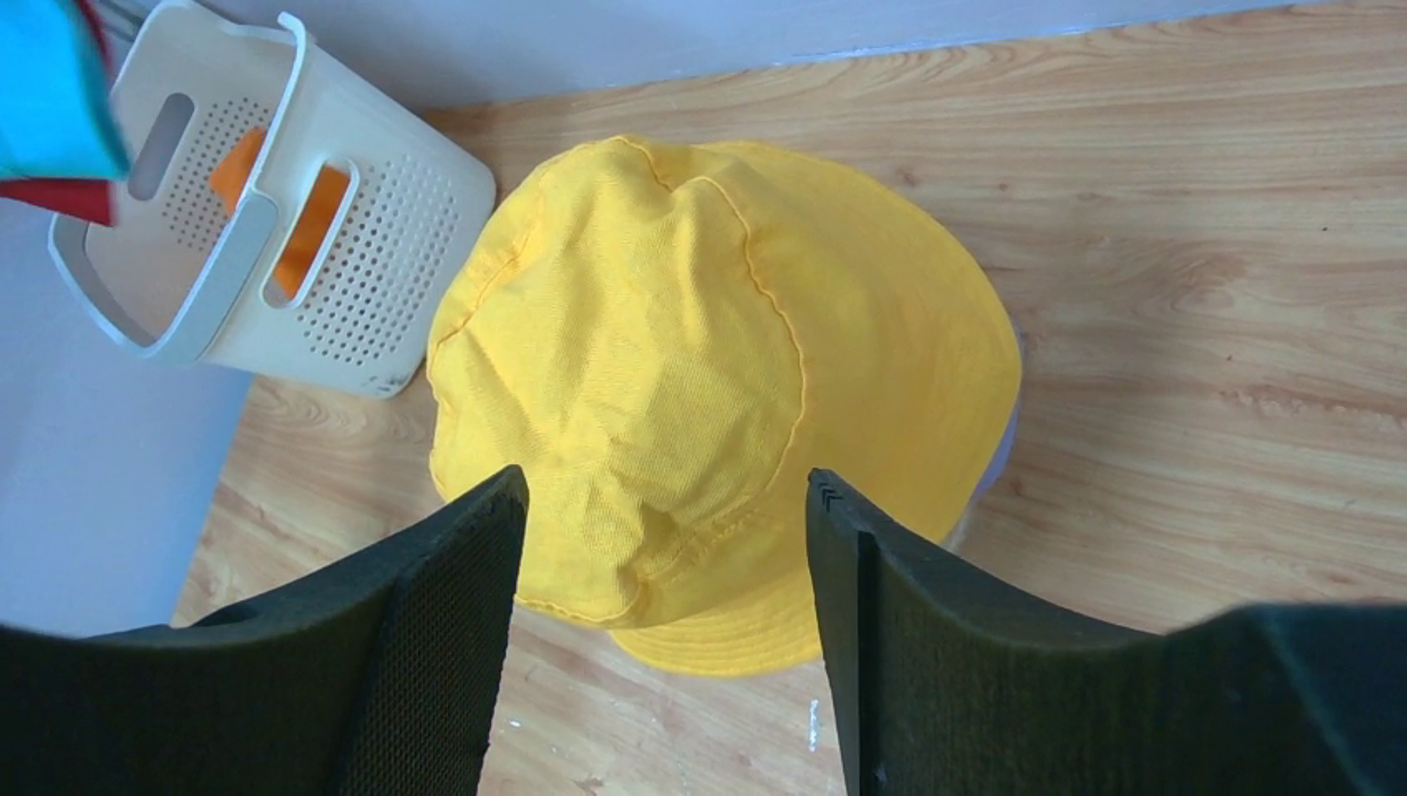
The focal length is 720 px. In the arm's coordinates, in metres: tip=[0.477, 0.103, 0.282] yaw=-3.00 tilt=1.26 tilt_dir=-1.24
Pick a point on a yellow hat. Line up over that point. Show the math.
Yellow hat: pixel (720, 327)
Spot straight below the gripper: (787, 526)
Error right in the picture ≈ -0.001 m
Error up in the picture ≈ 0.047 m
Picture right, in the arm's axes = (cos(yaw), sin(yaw)) = (cos(-3.00), sin(-3.00)) = (-0.990, -0.141)
Picture up, in the arm's axes = (-sin(yaw), cos(yaw)) = (0.141, -0.990)
Move = error right × picture right + error up × picture up = -0.001 × (-0.990, -0.141) + 0.047 × (0.141, -0.990) = (0.008, -0.046) m
Target = tip + move = (0.477, 0.103) + (0.008, -0.046) = (0.485, 0.057) m
Length of the move = √(0.008² + (-0.046)²) = 0.047 m
Lined up to begin with (within 0.02 m)? 0.047 ≥ 0.02, so no
